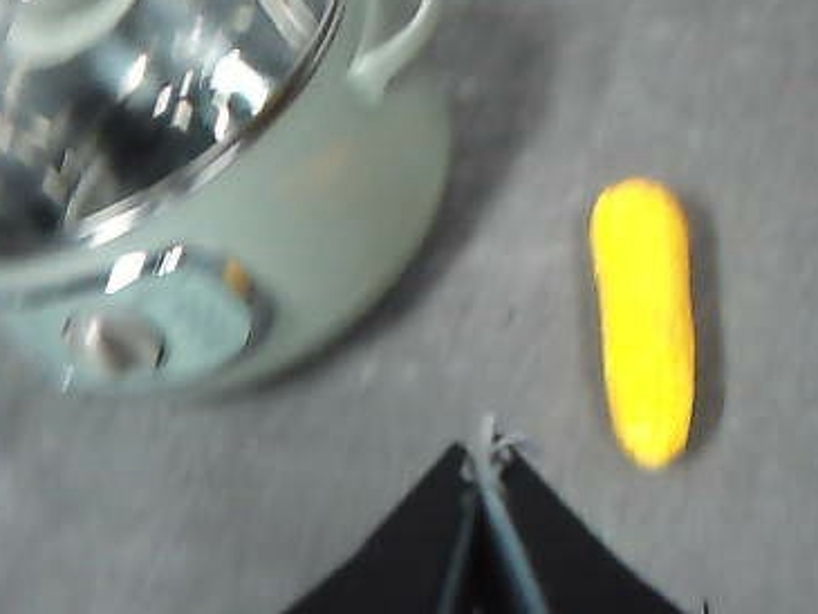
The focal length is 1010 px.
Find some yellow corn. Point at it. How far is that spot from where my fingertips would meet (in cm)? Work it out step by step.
Where the fingertips would meet: pixel (489, 465), depth: about 13.4 cm
Yellow corn: pixel (639, 222), depth: about 42.7 cm
Ahead = object depth - fingertip depth = 42.7 - 13.4 = 29.3 cm
Right of the fingertips: about 6.3 cm
Down from the fingertips: about -4.6 cm
Distance = sqrt(ahead^2 + right^2 + down^2) = sqrt(29.3^2 + 6.3^2 + (-4.6)^2) = 30.3 cm
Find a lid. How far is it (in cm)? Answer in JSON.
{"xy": [175, 61], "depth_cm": 55.9}
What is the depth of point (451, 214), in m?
0.523
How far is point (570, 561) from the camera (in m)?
0.096
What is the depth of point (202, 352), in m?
0.445
